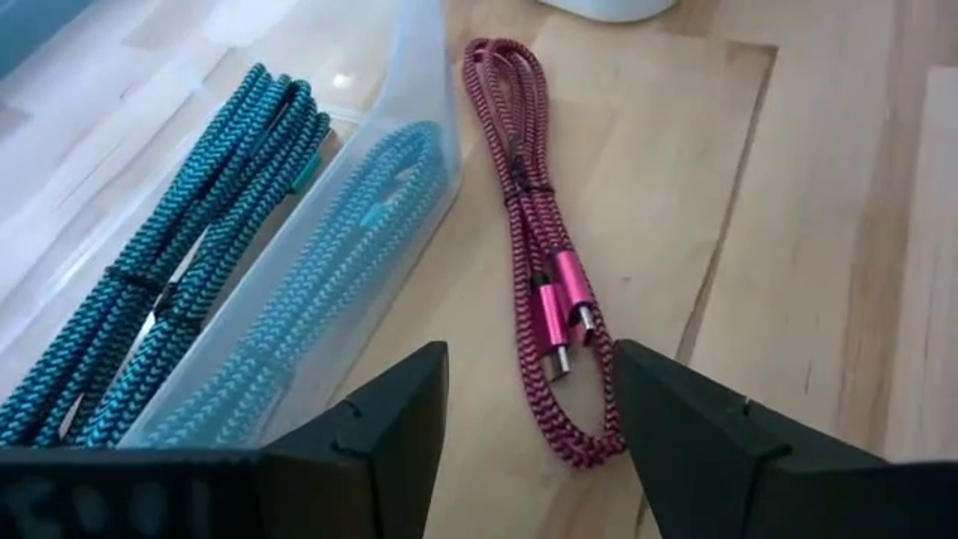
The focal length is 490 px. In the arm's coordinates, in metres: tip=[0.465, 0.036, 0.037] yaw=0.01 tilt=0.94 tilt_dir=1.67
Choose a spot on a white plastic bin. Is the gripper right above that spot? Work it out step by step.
White plastic bin: pixel (127, 81)
Going straight down, the gripper lands at: (531, 389)
Error right in the picture ~ -0.188 m
Error up in the picture ~ 0.164 m
Picture right, in the arm's axes = (cos(yaw), sin(yaw)) = (cos(0.01), sin(0.01)) = (1.000, 0.010)
Picture up, in the arm's axes = (-sin(yaw), cos(yaw)) = (-0.010, 1.000)
Move = error right * picture right + error up * picture up = -0.188 * (1.000, 0.010) + 0.164 * (-0.010, 1.000) = (-0.190, 0.162) m
Target = tip + move = (0.465, 0.036) + (-0.190, 0.162) = (0.275, 0.198) m
Distance to move = sqrt((-0.190)**2 + 0.162**2) = 0.250 m
Lined up (within 0.02 m)? 0.250 >= 0.02, so no
